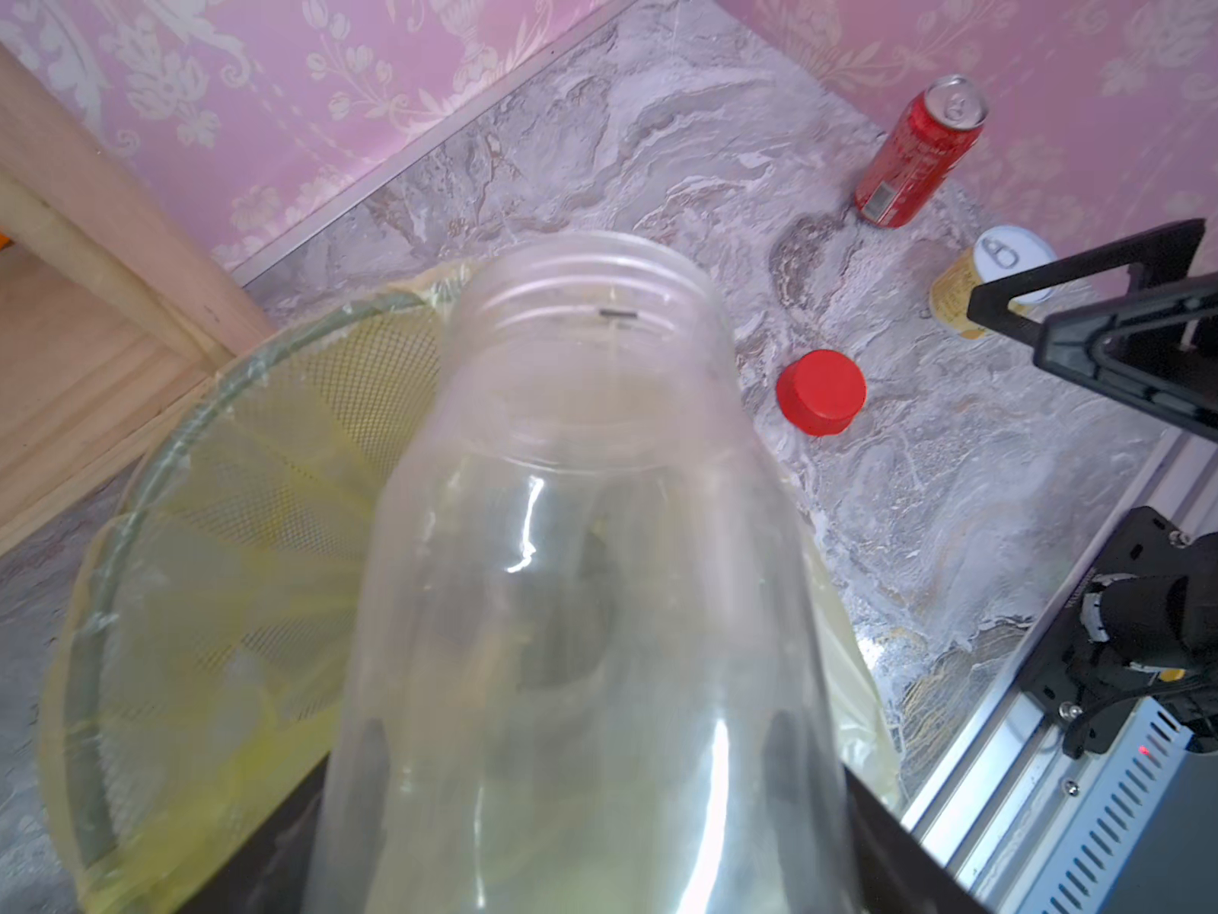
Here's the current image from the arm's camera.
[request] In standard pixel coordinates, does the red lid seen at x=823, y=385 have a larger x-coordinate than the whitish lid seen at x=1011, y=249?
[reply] No.
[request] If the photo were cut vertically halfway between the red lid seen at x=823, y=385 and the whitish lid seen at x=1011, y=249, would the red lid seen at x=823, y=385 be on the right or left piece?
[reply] Left.
